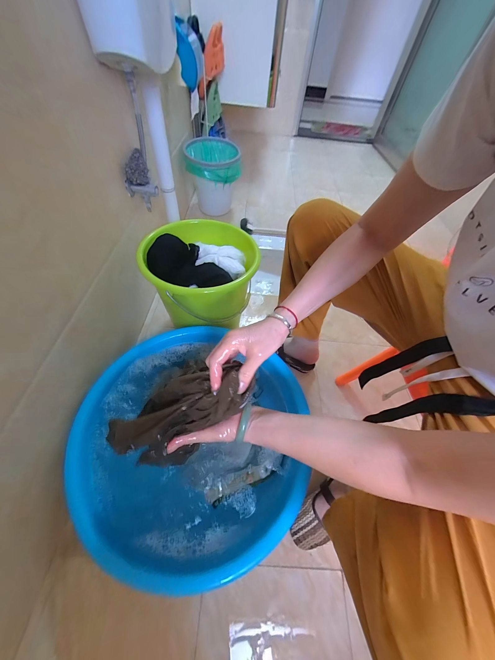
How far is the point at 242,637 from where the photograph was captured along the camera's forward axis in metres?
0.44

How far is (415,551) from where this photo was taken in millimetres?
221

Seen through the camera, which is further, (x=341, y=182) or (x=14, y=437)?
(x=341, y=182)

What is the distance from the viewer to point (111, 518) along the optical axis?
417 mm

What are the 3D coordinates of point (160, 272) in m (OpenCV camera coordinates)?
(-0.232, -0.154, 0.603)

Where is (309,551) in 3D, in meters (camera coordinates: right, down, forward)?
(0.139, 0.498, 0.510)

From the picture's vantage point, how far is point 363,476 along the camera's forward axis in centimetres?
25.2

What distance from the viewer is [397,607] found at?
0.646 feet

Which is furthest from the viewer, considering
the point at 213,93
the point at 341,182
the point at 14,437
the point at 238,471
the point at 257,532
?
the point at 341,182

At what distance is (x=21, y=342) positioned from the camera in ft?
1.25

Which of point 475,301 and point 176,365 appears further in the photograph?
point 176,365

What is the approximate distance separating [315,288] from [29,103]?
1.847ft

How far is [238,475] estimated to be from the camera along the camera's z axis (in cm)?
49.0

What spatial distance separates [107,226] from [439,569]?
78.9cm

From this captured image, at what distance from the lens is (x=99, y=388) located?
525mm

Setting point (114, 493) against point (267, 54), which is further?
point (267, 54)

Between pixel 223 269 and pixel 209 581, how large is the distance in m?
0.63

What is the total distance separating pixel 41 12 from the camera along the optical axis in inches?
14.41

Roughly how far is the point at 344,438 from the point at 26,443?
525 millimetres

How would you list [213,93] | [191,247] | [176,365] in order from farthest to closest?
[213,93] → [191,247] → [176,365]

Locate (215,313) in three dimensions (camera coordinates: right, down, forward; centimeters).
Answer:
(-8.8, -4.6, 62.4)

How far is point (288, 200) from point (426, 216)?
1282 mm

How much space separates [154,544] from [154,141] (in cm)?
97.7
